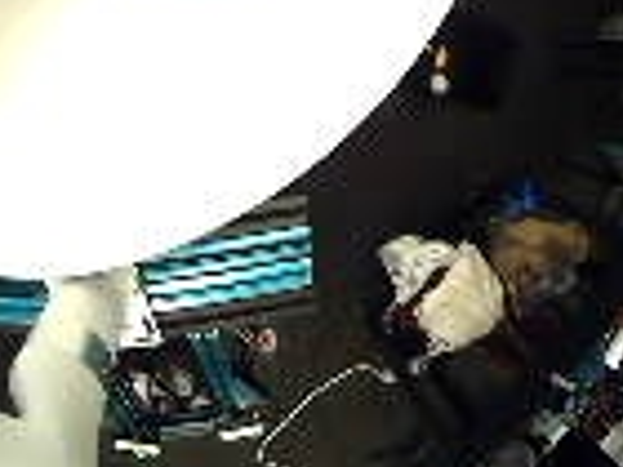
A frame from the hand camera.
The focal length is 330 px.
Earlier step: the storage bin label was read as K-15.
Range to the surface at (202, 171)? 13.1 in
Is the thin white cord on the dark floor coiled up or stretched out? Stretched out in a curve
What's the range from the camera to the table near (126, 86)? 11.2 in
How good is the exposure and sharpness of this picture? The picture is blurry and low in detail, with the white surface overexposed and the background very dark.
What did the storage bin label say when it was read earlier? The storage bin label was read as K-15.
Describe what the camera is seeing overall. A large, bright white rounded surface fills the upper left of the view. Below and beyond it is a dark floor with a pale bundle, a brownish heap beside it, a white cord and assorted clutter. A blue and white striped area shows just under the edge of the white surface.
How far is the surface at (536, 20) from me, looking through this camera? 39.8 in
